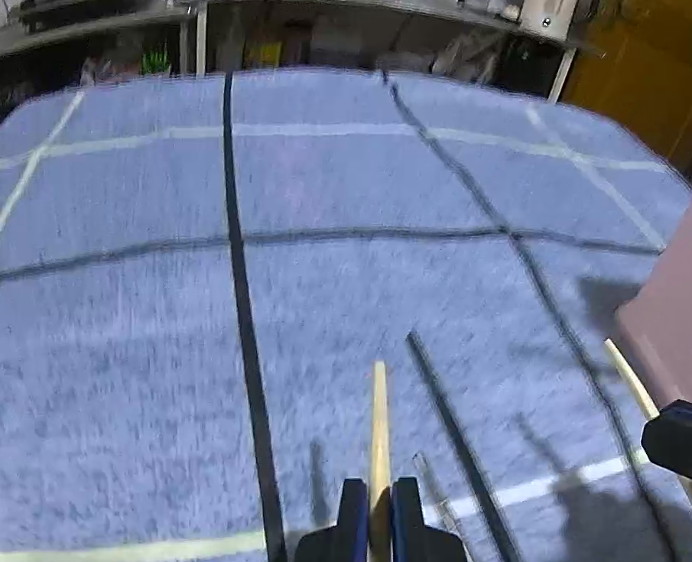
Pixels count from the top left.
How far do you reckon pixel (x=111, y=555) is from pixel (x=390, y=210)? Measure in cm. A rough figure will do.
around 24 cm
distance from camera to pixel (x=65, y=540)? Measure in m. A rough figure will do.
around 0.13 m
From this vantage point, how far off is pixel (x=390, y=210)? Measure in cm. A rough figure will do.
around 29 cm
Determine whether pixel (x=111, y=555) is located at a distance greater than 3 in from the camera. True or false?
true
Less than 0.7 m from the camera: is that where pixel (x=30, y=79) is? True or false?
false
